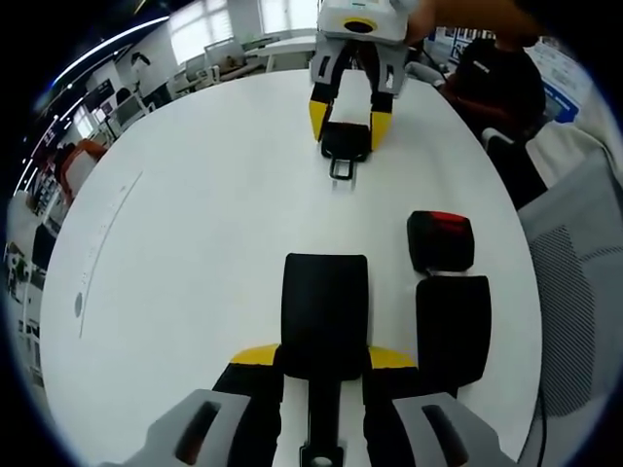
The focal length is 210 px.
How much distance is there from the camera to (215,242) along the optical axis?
160mm

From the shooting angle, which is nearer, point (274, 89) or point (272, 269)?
point (272, 269)

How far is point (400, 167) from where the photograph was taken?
0.19 m

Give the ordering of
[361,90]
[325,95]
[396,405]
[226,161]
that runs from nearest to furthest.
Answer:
[396,405]
[325,95]
[226,161]
[361,90]

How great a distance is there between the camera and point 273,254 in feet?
0.50

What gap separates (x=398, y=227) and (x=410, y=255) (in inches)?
1.08

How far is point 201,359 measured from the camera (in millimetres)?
117

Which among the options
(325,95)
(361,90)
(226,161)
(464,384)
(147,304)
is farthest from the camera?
(361,90)

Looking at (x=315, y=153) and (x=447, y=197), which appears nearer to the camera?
(x=447, y=197)

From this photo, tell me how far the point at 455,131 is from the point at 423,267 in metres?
0.28

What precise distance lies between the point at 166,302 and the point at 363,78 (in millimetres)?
542

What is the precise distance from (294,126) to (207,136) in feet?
0.45

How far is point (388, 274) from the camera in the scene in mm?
143

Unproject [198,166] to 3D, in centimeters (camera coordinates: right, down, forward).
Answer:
(-15.2, -10.1, 21.0)

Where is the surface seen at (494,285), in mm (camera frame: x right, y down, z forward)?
(156, 33, 133)

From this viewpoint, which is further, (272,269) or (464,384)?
(272,269)

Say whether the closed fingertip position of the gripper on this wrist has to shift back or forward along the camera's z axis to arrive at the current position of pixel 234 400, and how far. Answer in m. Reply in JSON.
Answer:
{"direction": "back", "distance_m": 0.062}

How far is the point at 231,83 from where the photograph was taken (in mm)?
388

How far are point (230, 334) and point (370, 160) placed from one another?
206 mm

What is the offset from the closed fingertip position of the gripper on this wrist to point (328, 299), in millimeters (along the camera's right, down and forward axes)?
(1, -33, -14)

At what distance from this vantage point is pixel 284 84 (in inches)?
13.01

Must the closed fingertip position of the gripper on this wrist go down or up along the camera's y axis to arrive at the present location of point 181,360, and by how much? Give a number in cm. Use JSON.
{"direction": "down", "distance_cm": 2.8}

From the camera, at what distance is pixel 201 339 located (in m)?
0.12

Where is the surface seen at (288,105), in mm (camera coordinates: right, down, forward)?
(-50, -228, 269)

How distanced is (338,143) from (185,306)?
204mm

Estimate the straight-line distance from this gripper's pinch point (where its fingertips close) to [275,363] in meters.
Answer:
0.04

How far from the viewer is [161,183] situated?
20.5cm
